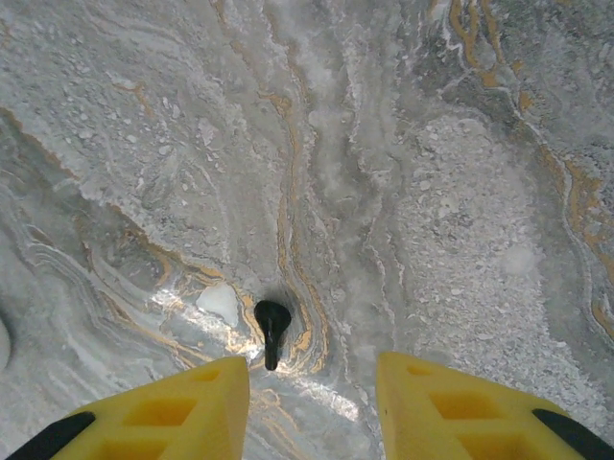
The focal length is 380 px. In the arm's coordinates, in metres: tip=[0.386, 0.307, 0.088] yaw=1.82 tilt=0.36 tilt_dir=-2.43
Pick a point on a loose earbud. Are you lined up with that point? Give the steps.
Loose earbud: at (272, 325)
Where the gripper would land: (337, 293)
Error right in the picture ≈ -0.027 m
Error up in the picture ≈ -0.012 m
Picture right, in the arm's axes = (cos(yaw), sin(yaw)) = (cos(1.82), sin(1.82)) = (-0.247, 0.969)
Picture up, in the arm's axes = (-sin(yaw), cos(yaw)) = (-0.969, -0.247)
Move = error right × picture right + error up × picture up = -0.027 × (-0.247, 0.969) + (-0.012) × (-0.969, -0.247) = (0.018, -0.023) m
Goal = tip + move = (0.386, 0.307) + (0.018, -0.023) = (0.404, 0.284) m
Length of the move = √(0.018² + (-0.023)²) = 0.029 m
Lined up (within 0.02 m)? 0.029 ≥ 0.02, so no
